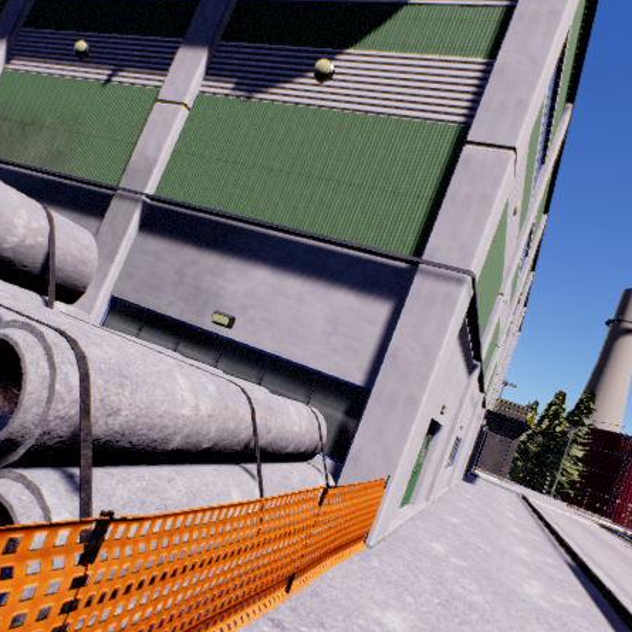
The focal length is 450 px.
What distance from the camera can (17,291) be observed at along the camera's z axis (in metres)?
8.66

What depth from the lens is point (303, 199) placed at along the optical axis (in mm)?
10122

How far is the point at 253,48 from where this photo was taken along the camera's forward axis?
11.9 metres

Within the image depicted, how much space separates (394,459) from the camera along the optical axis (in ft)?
24.9

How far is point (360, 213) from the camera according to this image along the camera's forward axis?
9.51 m

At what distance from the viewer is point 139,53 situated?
13477 millimetres

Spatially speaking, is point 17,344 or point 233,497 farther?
point 233,497

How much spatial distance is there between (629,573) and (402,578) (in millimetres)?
16476

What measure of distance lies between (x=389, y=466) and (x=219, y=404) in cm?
392

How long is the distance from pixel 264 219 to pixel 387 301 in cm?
347

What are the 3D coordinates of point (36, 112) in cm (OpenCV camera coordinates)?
(-817, -586, 1444)

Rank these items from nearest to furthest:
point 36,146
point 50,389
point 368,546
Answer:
point 50,389, point 368,546, point 36,146

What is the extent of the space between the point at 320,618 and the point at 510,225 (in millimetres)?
11564

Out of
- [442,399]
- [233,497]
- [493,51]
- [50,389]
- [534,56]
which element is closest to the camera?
[50,389]

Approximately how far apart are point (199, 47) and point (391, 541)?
12520 millimetres

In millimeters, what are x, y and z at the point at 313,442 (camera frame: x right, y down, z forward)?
(-31, 2116, 7355)

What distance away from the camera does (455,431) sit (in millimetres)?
14825

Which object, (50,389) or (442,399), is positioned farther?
(442,399)

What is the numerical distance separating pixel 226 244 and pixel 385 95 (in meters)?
4.68

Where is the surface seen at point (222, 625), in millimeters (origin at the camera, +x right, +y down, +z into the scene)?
(-754, 2516, 3491)

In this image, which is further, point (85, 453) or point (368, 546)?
point (368, 546)

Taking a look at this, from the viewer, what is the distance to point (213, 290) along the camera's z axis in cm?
1028

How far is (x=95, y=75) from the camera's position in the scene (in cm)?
1390
